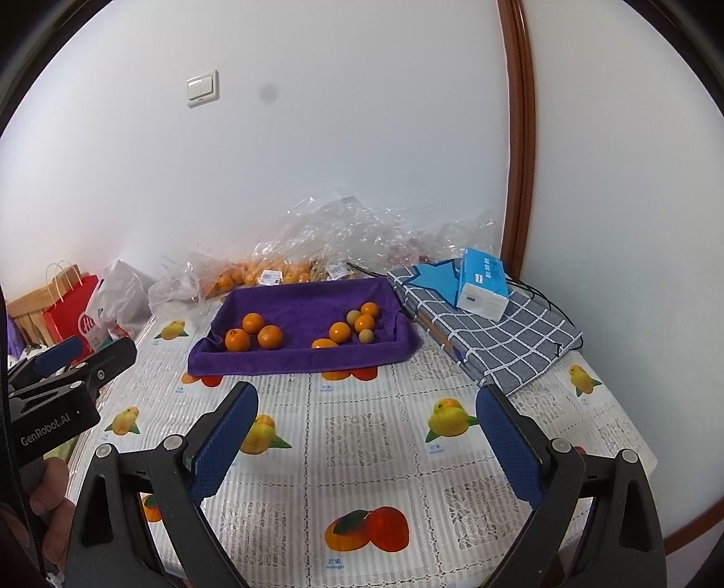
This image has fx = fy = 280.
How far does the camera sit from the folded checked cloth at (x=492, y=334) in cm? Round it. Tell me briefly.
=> That's 43 centimetres.
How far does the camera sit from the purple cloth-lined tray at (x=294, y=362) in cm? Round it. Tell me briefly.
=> That's 39 centimetres.
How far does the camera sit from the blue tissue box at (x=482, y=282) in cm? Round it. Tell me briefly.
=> That's 45 centimetres.
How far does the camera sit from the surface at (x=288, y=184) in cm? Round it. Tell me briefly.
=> That's 61 centimetres.
